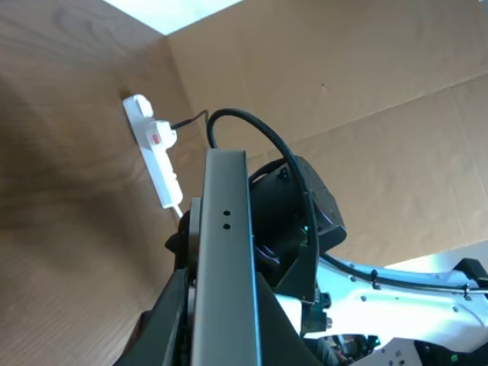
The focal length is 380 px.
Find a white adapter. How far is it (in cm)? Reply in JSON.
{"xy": [155, 136], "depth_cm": 66.7}
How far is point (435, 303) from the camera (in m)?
0.329
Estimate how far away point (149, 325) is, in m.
0.066
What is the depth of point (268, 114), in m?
1.045
